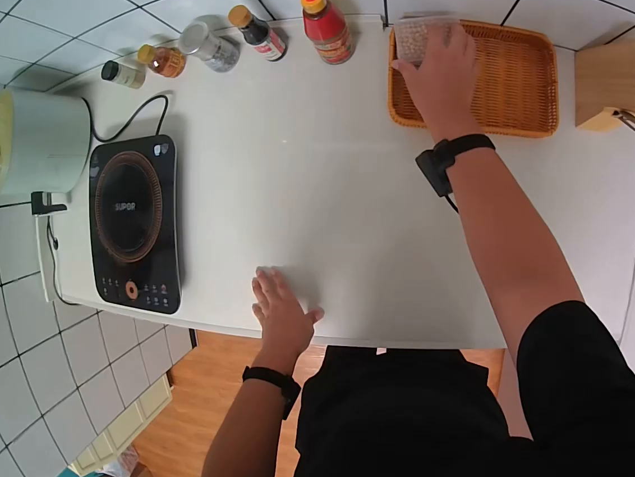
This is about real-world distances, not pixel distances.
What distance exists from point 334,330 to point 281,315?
0.127m

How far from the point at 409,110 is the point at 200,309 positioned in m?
0.565

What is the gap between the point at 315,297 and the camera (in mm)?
653

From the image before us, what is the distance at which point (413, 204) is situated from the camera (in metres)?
0.552

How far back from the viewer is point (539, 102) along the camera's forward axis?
0.489 meters

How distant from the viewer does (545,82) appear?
481mm

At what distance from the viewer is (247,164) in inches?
25.42

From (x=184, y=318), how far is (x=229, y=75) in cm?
50.2

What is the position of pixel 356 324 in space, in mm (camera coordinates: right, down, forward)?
(70, 159, 628)

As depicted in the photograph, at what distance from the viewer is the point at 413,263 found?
1.857 ft

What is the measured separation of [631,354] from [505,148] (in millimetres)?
583

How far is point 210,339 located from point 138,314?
118.6cm

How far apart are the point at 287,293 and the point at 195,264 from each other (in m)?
0.224

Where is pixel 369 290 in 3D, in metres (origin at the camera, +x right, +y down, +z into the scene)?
(0.091, 0.093, 0.605)

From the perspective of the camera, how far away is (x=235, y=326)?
0.669 m

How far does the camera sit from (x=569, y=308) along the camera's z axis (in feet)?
0.788

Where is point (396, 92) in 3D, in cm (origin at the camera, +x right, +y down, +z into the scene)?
(12.5, -25.2, 54.7)

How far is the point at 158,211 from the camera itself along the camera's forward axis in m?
0.649
